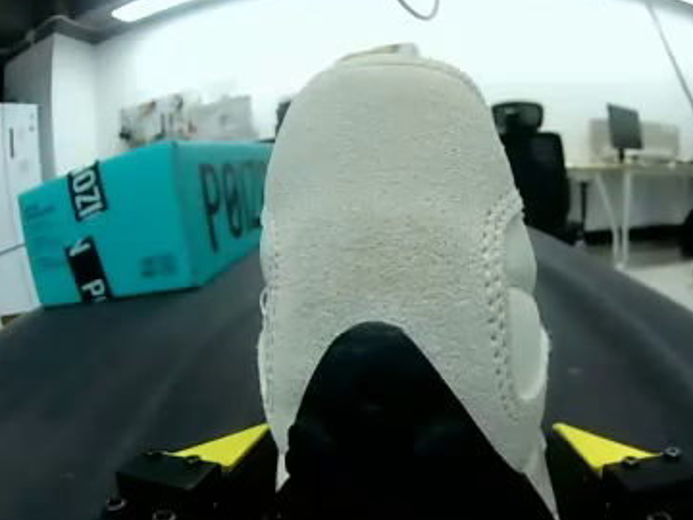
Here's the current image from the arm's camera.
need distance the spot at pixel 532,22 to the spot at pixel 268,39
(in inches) about 85.1 inches
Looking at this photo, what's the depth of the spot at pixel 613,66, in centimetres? about 270.0 centimetres
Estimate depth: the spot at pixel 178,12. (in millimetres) about 2941 millimetres
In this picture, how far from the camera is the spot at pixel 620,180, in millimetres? about 2572 millimetres
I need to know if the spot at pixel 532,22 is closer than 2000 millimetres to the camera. nope
